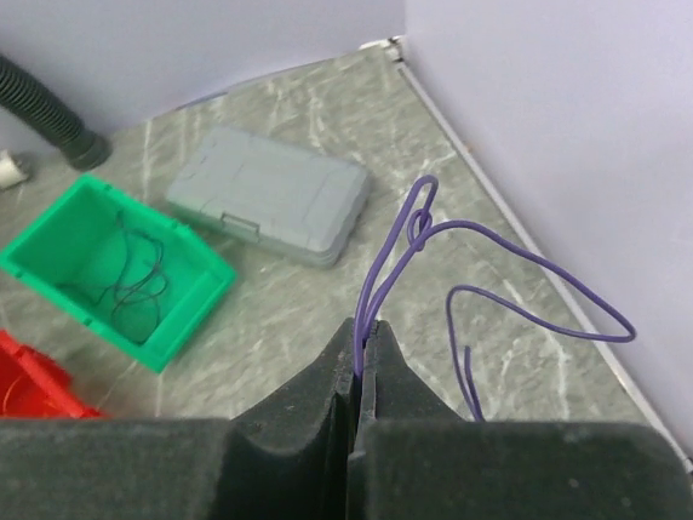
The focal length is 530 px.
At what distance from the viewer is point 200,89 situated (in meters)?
0.695

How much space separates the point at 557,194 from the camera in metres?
0.531

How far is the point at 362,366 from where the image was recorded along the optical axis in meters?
0.104

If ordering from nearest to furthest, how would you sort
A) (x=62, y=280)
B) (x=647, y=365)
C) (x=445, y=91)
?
(x=647, y=365), (x=62, y=280), (x=445, y=91)

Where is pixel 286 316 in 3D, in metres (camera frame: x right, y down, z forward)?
(-0.060, 0.058, 0.541)

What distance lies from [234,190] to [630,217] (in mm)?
386

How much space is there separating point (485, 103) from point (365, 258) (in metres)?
0.229

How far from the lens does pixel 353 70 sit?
709 millimetres

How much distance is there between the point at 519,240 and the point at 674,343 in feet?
0.605

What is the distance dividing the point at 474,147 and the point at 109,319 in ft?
1.494

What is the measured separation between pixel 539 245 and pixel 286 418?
551mm

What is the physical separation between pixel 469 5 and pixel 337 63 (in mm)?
219

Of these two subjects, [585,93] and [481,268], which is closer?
[585,93]

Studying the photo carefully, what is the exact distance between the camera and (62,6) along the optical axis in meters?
0.554

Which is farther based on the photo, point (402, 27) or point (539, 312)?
point (402, 27)

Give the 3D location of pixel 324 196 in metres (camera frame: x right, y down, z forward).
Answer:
(-0.022, -0.065, 0.551)

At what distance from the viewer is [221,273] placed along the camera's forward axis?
0.524 meters

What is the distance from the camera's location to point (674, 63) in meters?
0.339

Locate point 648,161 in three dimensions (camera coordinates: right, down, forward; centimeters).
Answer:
(23.7, -7.7, 39.4)

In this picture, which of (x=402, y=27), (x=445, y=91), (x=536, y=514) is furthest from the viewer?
(x=402, y=27)

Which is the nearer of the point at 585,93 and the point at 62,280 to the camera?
the point at 585,93

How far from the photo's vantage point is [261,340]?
530 mm

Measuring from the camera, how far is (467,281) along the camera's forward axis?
54.4 centimetres
